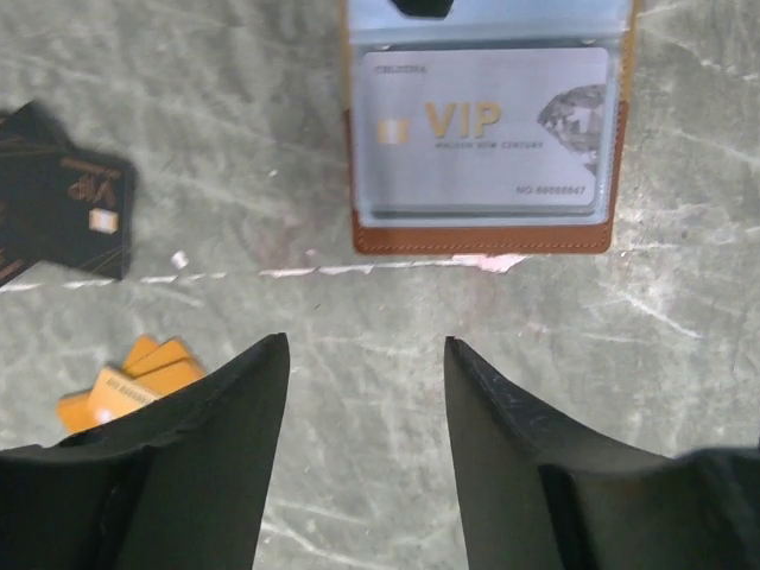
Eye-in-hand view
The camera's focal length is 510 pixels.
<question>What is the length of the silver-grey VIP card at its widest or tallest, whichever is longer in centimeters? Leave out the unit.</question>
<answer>9.0</answer>
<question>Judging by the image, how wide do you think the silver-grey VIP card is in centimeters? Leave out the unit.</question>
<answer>5.7</answer>
